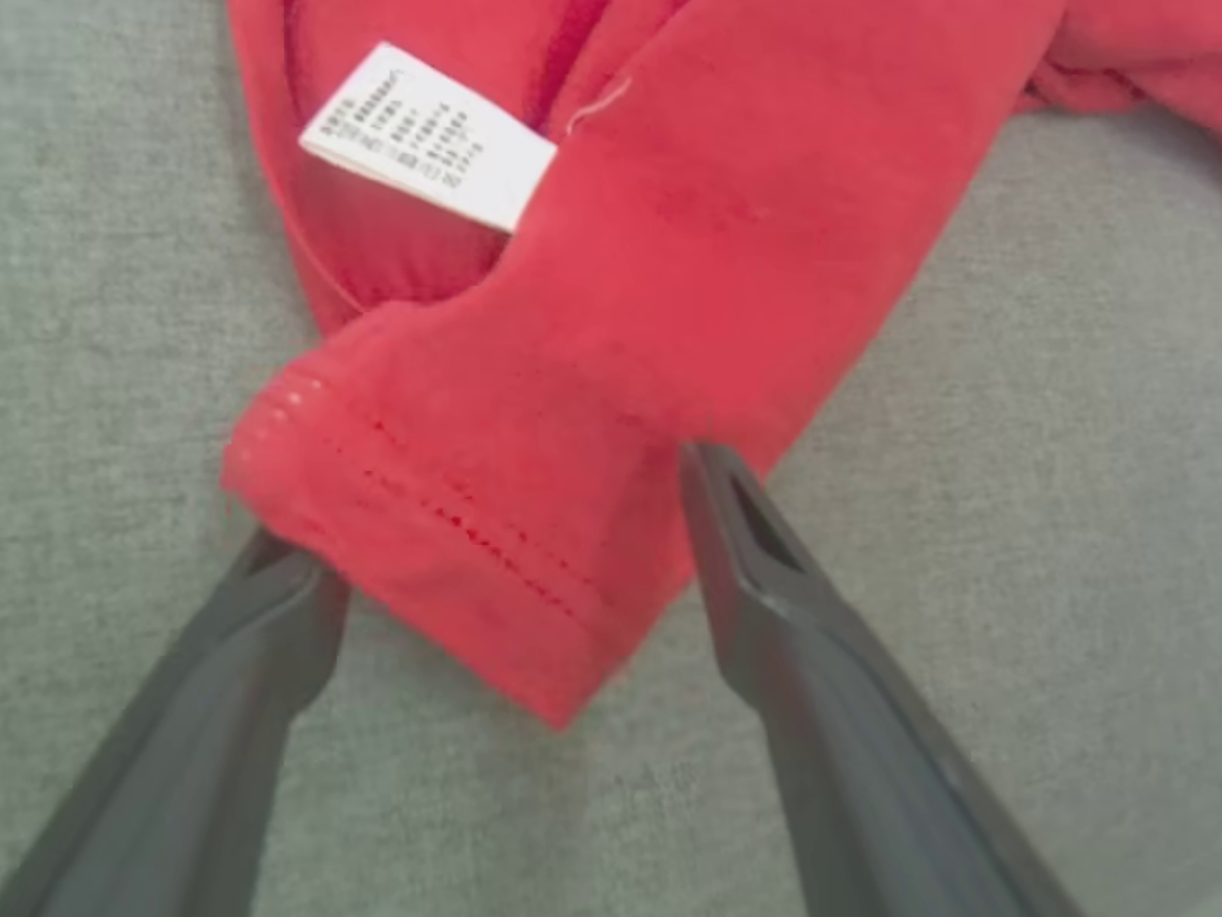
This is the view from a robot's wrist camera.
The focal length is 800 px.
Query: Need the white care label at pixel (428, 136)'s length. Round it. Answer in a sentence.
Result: It's 3 cm long.
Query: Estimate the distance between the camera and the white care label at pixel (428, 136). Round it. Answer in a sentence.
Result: It's 12 cm away.
